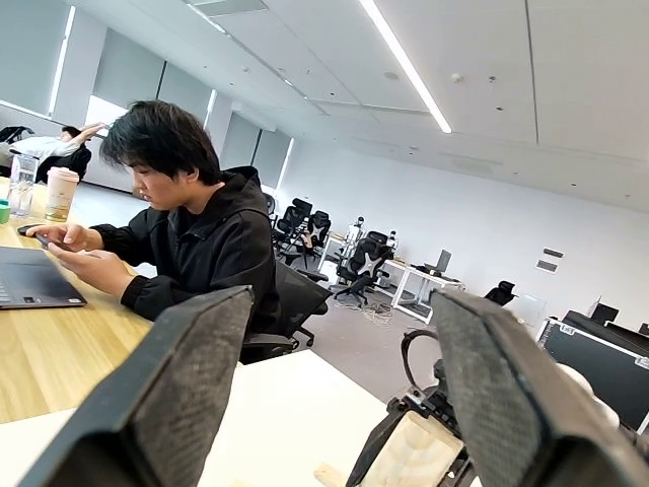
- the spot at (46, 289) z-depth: 24.5 in
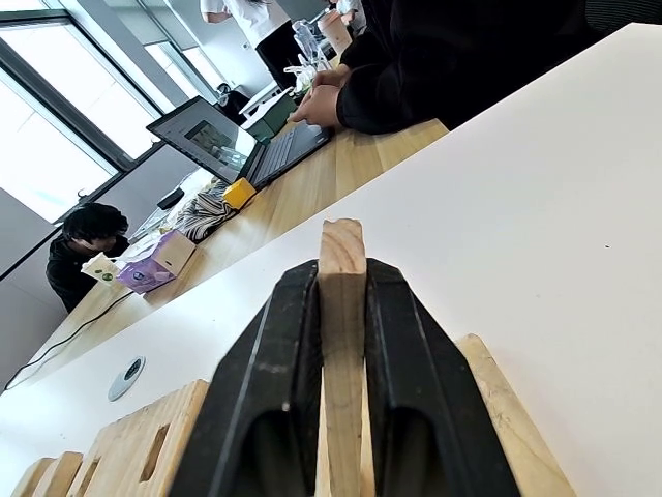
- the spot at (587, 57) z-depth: 12.1 in
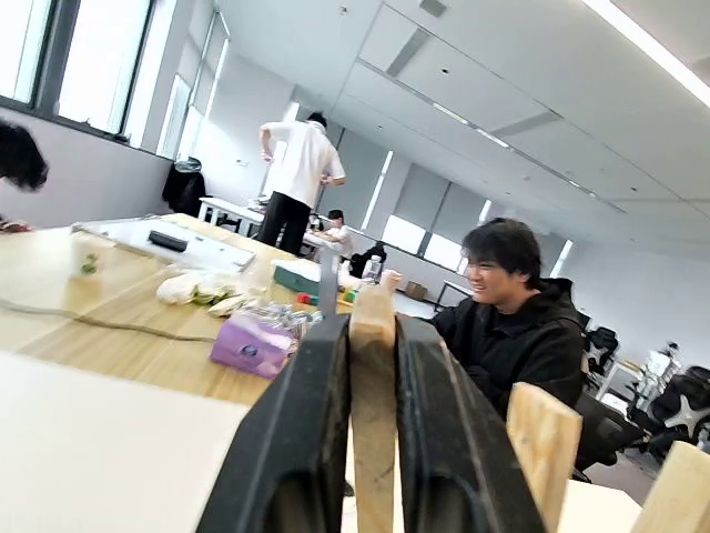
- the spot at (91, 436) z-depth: 13.3 in
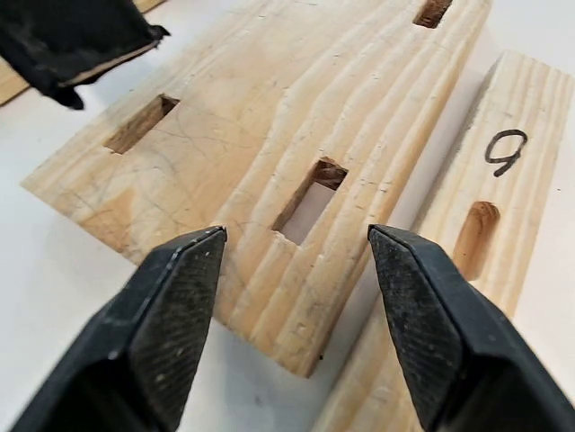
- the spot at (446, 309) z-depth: 2.2 in
